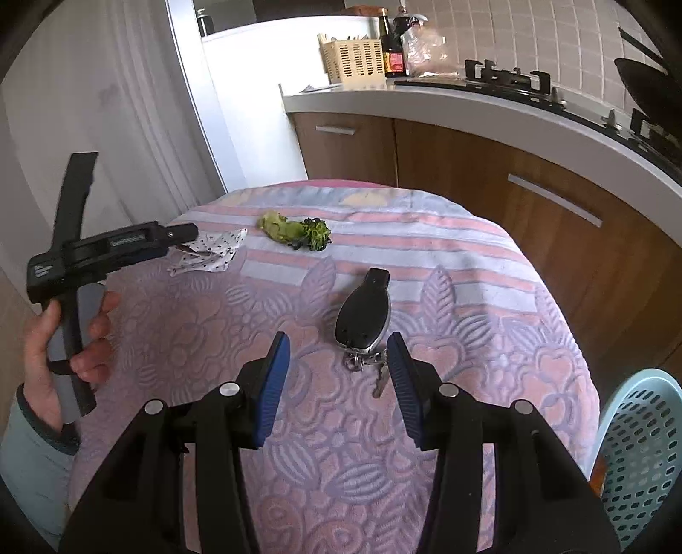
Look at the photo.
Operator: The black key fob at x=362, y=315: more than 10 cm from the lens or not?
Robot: yes
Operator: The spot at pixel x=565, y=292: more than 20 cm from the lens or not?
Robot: yes
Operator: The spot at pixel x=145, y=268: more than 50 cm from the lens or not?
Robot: no
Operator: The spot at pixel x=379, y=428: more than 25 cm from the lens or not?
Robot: no
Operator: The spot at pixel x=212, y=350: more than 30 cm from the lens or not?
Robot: no
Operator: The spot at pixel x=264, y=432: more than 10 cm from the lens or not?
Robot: no
